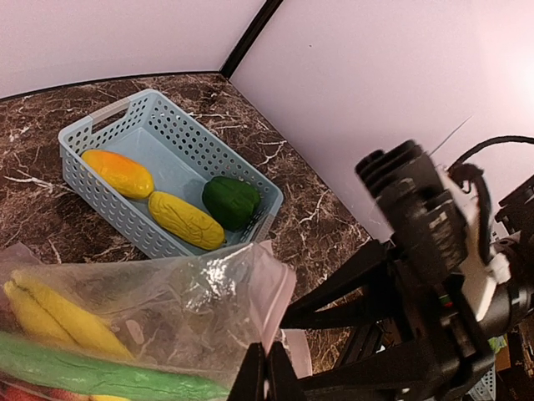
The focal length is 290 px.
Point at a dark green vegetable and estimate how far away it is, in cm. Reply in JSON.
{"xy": [232, 200], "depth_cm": 42.8}
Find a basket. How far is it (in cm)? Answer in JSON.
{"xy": [156, 134], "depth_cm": 48.6}
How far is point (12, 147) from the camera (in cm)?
31.5
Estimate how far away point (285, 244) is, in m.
0.529
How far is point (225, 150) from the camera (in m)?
0.462
